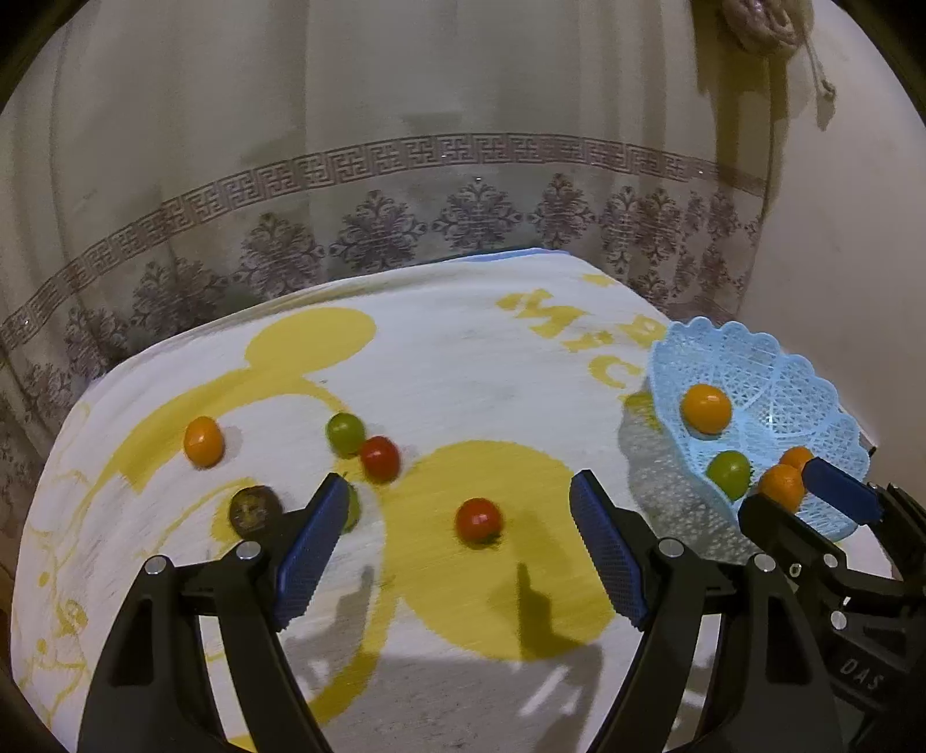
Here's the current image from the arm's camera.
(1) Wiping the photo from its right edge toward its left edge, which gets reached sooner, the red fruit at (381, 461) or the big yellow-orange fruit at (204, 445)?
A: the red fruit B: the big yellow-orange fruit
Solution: A
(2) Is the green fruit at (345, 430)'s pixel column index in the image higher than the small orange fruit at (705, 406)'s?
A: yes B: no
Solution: B
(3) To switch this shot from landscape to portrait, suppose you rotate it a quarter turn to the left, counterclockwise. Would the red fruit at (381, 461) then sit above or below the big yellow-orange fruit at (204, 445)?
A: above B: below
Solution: A
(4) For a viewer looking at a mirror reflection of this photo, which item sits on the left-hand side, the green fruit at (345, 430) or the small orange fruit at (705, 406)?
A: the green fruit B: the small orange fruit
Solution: B
